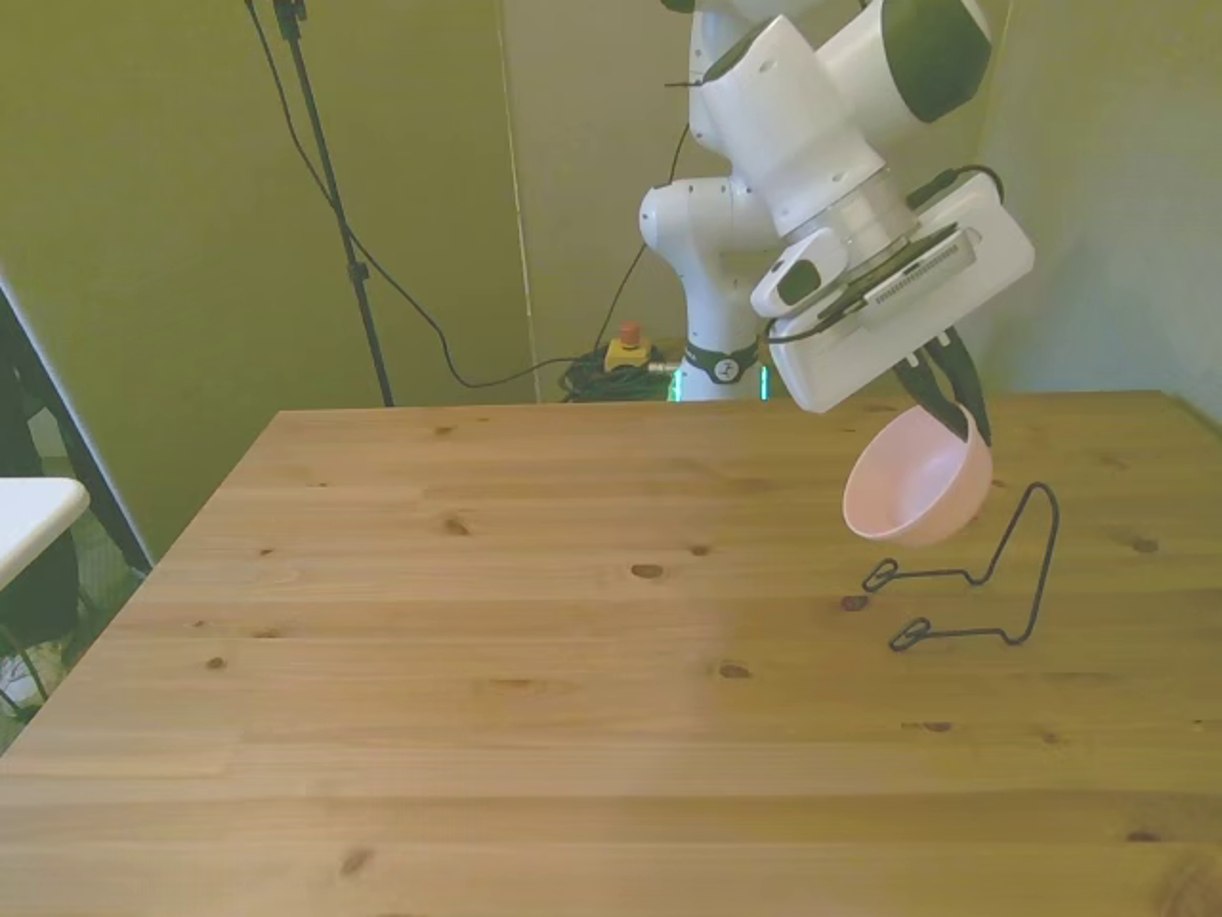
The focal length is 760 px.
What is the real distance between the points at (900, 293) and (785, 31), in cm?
19.6
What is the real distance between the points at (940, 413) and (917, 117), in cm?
21.9
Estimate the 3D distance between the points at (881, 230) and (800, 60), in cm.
12.4
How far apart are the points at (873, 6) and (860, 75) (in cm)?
5.1
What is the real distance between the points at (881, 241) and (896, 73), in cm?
12.3
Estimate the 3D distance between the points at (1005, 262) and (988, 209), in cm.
4.0
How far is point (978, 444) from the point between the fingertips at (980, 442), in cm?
1.3
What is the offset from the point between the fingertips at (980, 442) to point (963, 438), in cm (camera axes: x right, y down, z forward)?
-1.5, -0.3, -0.3
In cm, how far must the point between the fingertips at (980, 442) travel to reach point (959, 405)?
4.0
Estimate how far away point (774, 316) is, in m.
0.54
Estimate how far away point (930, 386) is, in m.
0.57
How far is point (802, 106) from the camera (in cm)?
50.1
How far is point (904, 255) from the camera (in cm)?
53.6
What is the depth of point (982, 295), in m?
0.55
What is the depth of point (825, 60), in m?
0.56
